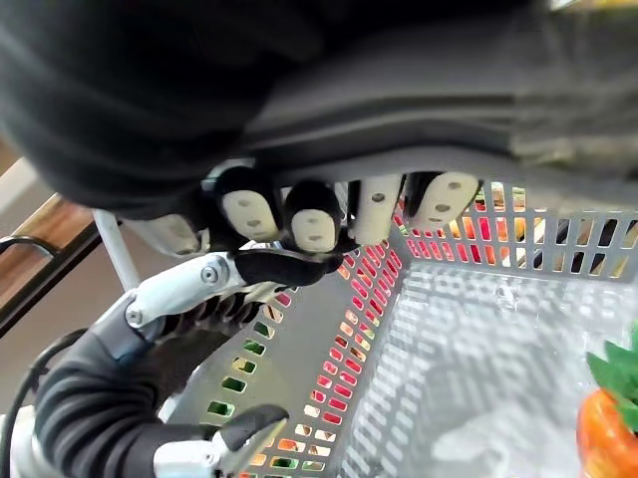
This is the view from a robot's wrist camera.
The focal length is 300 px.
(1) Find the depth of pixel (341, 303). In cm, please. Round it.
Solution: Maybe 28 cm.
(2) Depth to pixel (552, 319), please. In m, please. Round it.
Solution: I'd say 0.24 m.
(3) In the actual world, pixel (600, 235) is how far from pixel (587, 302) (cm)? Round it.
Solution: ~6 cm
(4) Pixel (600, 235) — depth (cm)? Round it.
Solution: Roughly 24 cm.
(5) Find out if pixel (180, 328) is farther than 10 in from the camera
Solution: No
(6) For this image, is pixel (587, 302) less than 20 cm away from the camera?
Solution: No
